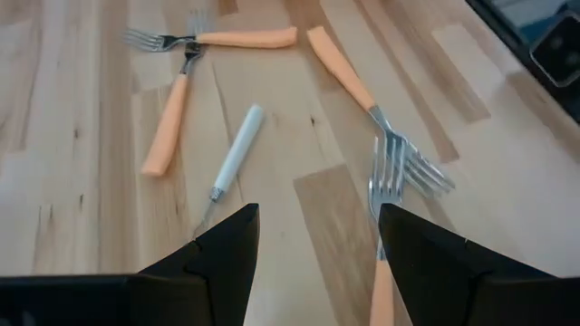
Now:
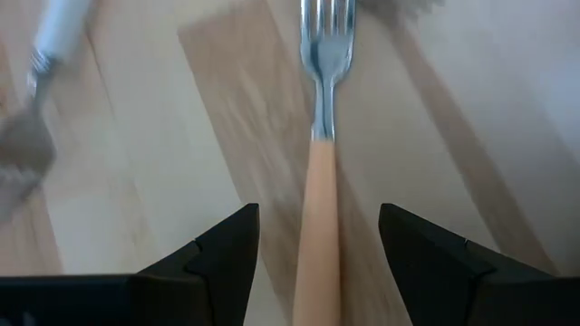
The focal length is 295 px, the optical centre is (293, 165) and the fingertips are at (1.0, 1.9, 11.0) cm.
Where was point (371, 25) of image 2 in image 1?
[412, 193]
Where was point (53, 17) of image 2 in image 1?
[225, 167]
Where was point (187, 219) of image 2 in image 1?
[292, 304]
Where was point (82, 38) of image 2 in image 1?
[234, 178]
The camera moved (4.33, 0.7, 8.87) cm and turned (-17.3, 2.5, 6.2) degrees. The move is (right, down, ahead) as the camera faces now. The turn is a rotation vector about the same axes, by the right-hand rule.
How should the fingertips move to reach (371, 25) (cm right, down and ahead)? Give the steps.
Match in image 1: (412, 193)
Lens distortion: small
With the camera's turn undone = (412, 193) rotated by (17.3, -2.5, -6.2) degrees = (397, 91)
Shift in y = 91 - 25 = 66 px
Pixels from centre = 91 - 165 = -74 px
Depth = (focal length * move down - pixels from centre * move ahead) / shift = (295 * 0.7 - (-74) * 8.87) / 66 = (206.5 - (-656.38)) / 66 = 862.88 / 66 = 13.1 cm
Right of the camera = (x - centre x) * depth / focal length = (371 - 293) * 13.1 / 295 = 3.5 cm
Down from the camera = (y - centre y) * depth / focal length = (25 - 165) * 13.1 / 295 = -6.2 cm
Offset = (right, down, depth) - fingertips = (3.5, -6.2, 13.1) - (1.0, 1.9, 11.0) = (2.5, -8.1, 2.1) cm
Between the fingers? no
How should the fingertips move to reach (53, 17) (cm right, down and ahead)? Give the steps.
Match in image 1: (225, 167)
Lens distortion: small
With the camera's turn undone = (225, 167) rotated by (17.3, -2.5, -6.2) degrees = (204, 84)
Shift in x = 204 - 53 = 151 px
Pixels from centre = 204 - 293 = -89 px
Depth = (focal length * move right - pixels from centre * move ahead) / shift = (295 * 4.33 - (-89) * 8.87) / 151 = (1277.35 - (-789.43)) / 151 = 2066.78 / 151 = 13.7 cm
Right of the camera: about -11.3 cm
Down from the camera: about -7.0 cm
Offset = (right, down, depth) - fingertips = (-11.3, -7.0, 13.7) - (1.0, 1.9, 11.0) = (-12.3, -8.9, 2.7) cm
Between the fingers? no
